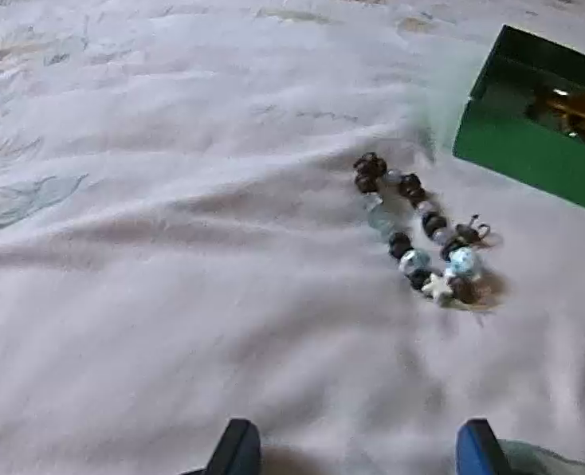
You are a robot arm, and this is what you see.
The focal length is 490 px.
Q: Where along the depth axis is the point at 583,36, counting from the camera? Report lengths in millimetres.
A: 571 mm, roughly.
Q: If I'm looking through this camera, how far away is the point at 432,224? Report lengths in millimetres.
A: About 190 mm from the camera.
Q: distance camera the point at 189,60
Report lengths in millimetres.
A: Depth: 319 mm.
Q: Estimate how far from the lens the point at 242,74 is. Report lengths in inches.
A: Looks like 11.8 in.
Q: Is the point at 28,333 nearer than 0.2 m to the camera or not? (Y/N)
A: Y
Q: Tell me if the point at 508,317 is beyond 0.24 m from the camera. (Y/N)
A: N
